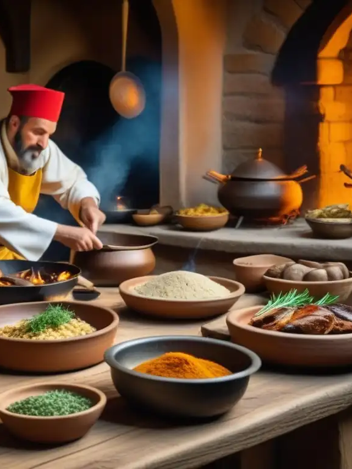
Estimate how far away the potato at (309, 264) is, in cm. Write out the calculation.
Edges: (297, 262), (322, 266)
True span ~ 8.2 cm
Span in pixels = sqrt((322 - 297)**2 + (266 - 262)**2) = 25 px
Focal length ~ 770 px
Distance = focal length * true span / span in pixels = 770 * 8.2 / 25 = 252.6 cm
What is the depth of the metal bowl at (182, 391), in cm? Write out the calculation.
Edges: (104, 359), (260, 359)
True span ~ 30.9 cm
Span in pixels = 260 - 104 = 156 px
Distance = focal length * true span / span in pixels = 770 * 30.9 / 156 = 152.5 cm
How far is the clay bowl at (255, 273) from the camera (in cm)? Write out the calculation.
Edges: (234, 273), (292, 260)
True span ~ 20.4 cm
Span in pixels = sqrt((292 - 234)**2 + (273 - 260)**2) = 59 px
Distance = focal length * true span / span in pixels = 770 * 20.4 / 59 = 266.2 cm
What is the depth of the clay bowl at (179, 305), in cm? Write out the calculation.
Edges: (118, 292), (244, 293)
True span ~ 37.0 cm
Span in pixels = sqrt((244 - 118)**2 + (293 - 292)**2) = 126 px
Distance = focal length * true span / span in pixels = 770 * 37.0 / 126 = 226.1 cm
